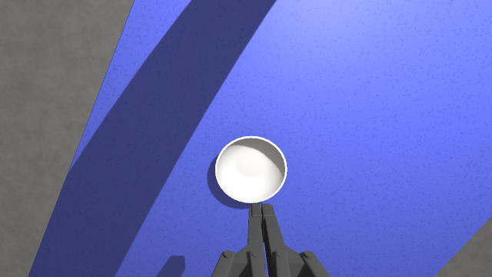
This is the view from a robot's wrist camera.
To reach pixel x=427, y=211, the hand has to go right.
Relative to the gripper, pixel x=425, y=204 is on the right.
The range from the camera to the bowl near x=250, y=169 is 38.4 cm.
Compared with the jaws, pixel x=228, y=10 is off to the left.
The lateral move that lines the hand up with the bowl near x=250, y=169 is 0.1 cm to the left.
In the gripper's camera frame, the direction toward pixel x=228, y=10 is up.
